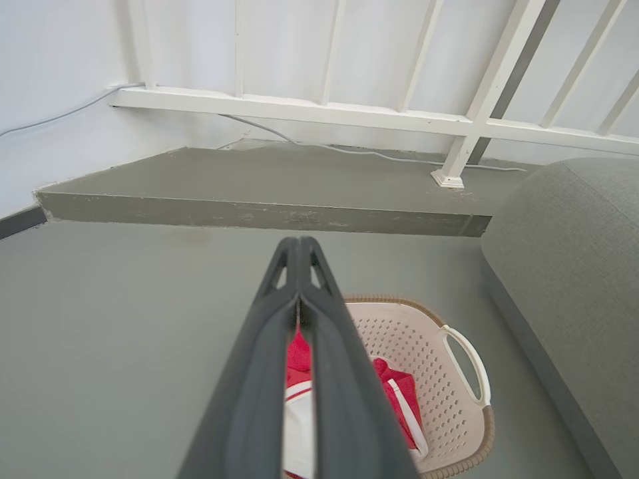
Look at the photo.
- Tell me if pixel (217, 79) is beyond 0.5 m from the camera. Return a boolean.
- True
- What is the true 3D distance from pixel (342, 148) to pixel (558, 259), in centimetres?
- Roughly 65 cm.
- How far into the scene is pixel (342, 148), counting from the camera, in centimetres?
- Maybe 101 cm.
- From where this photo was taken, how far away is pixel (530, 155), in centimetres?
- Pixel (530, 155) sits about 116 cm away.
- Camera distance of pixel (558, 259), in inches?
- About 20 in from the camera.
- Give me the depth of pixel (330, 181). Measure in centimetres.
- Looks like 85 cm.
